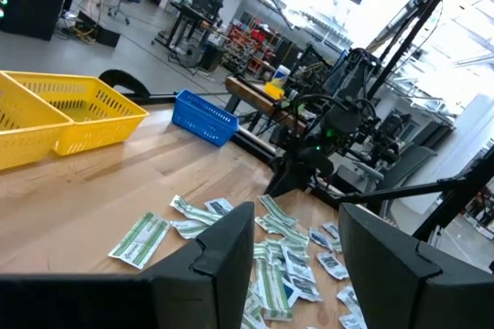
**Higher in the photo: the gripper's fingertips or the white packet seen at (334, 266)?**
The gripper's fingertips

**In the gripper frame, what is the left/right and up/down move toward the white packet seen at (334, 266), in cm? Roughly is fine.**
10 centimetres right, 27 centimetres down

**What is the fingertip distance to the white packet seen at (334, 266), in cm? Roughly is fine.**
43 centimetres

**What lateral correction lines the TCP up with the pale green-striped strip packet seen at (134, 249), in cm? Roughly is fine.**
15 centimetres left

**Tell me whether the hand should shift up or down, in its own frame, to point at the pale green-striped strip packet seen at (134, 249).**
Down

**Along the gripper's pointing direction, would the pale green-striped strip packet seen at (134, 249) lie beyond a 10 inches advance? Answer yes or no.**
No

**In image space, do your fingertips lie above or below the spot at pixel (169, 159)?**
Below

